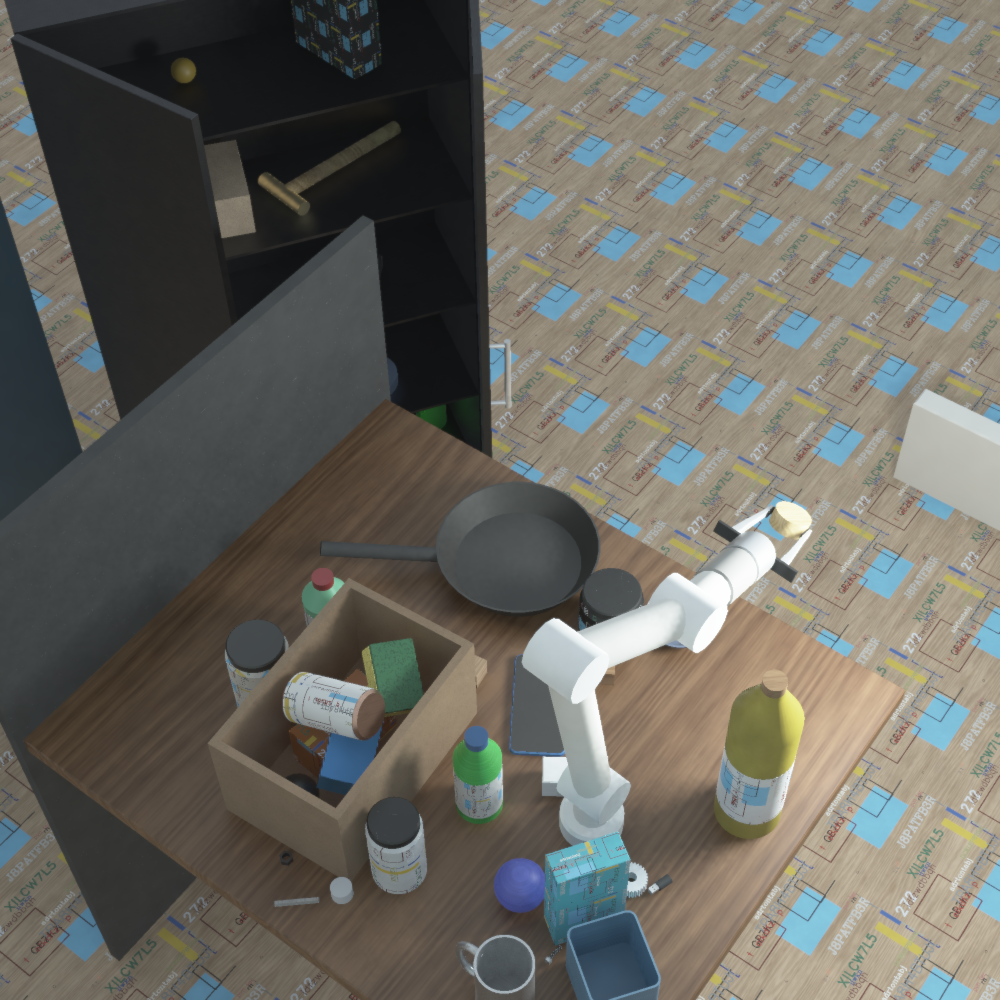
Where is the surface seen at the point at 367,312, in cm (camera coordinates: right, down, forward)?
(-19.9, -28.1, 244.4)

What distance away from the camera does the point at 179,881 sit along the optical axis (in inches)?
111.14

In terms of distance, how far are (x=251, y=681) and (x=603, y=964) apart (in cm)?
57.9

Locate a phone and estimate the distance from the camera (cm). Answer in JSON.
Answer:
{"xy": [533, 716], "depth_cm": 223.1}

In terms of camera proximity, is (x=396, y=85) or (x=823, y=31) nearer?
(x=396, y=85)

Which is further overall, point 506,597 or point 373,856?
point 506,597

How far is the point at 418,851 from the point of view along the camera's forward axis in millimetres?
2013

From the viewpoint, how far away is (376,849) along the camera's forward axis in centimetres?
198.9

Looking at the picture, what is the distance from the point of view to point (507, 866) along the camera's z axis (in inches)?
80.08

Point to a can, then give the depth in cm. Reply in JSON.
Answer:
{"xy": [333, 705], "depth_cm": 204.1}

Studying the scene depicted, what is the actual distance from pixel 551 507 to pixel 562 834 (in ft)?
1.750

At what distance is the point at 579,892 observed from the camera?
1935mm

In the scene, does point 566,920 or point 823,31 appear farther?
point 823,31

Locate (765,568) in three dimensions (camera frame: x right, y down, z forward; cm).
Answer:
(32.2, 8.3, 197.7)

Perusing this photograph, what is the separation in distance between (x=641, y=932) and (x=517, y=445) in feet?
5.524

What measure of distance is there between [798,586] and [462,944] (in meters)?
1.512

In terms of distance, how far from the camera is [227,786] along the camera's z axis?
2.092 meters

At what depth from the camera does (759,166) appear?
4072 mm

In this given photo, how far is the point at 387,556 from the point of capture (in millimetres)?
2354
